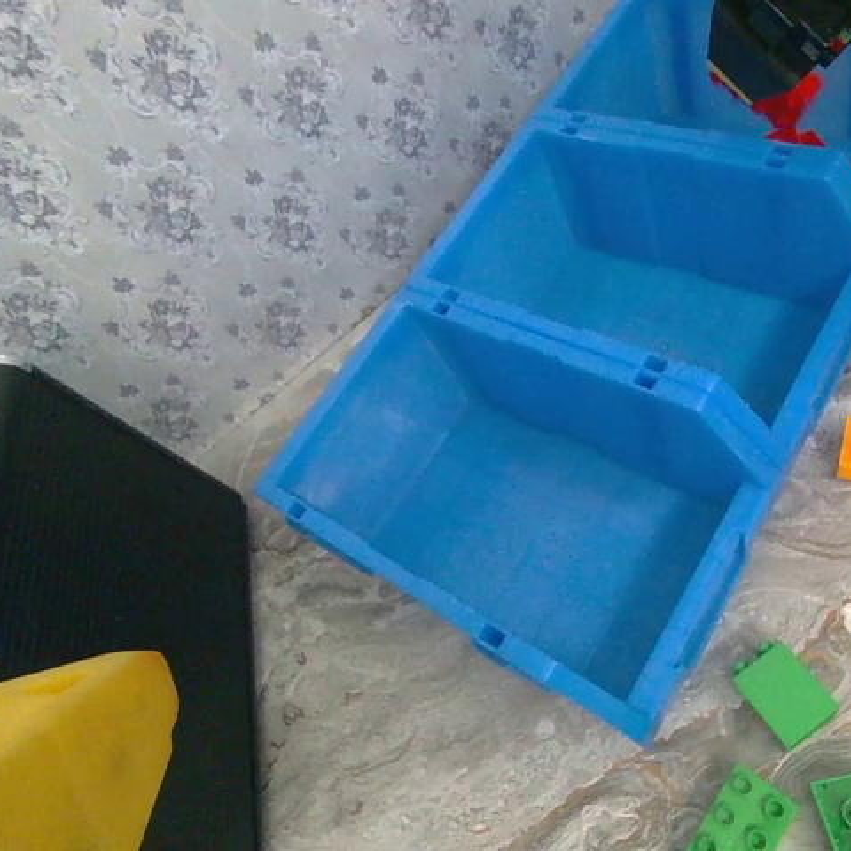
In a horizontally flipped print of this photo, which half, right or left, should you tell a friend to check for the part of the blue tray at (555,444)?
left
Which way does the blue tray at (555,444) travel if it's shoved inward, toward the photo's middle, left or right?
left
